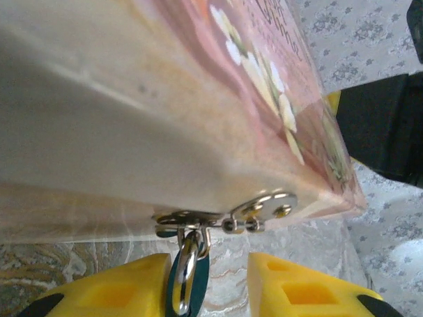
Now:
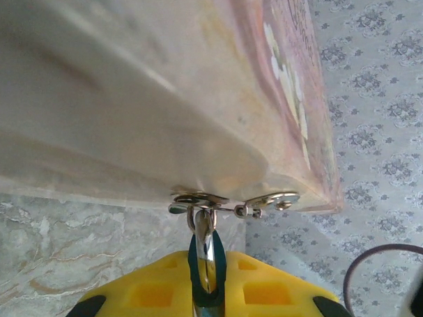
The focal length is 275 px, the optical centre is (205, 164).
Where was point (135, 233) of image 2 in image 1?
[259, 246]
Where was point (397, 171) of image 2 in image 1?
out of view
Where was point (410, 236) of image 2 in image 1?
out of view
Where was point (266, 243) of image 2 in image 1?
[378, 243]
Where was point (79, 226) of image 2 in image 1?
[216, 243]
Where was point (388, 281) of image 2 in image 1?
out of view
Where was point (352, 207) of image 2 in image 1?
out of view
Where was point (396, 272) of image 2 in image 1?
out of view
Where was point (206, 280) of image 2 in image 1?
moved
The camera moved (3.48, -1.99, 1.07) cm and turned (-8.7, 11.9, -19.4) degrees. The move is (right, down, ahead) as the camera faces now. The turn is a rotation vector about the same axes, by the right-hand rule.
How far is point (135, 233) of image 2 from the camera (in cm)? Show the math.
Match in image 1: (259, 246)
Lens distortion: small
With the camera's turn undone = (259, 246) rotated by (8.7, -11.9, 19.4) degrees = (179, 205)
Parallax in x = 179 − 135 = 44 px
Pixels from centre = 179 − 205 = -26 px
Depth = (focal length × move right − pixels from centre × move ahead) / parallax = (275 × 3.48 − (-26) × 1.07) / 44 = (957 − (-27.82)) / 44 = 984.82 / 44 = 22.4 cm
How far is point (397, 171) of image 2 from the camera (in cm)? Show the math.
Match in image 1: out of view, so can't triangulate
Depth ≈ 54.1 cm
